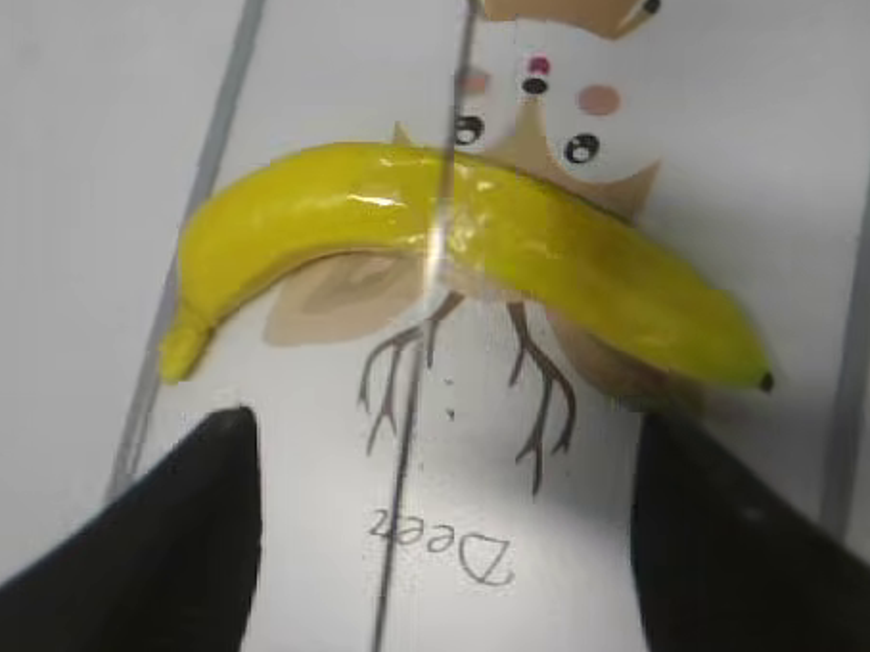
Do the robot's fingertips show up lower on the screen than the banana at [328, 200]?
yes
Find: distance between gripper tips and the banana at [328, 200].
16.6 cm
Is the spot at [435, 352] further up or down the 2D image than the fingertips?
up
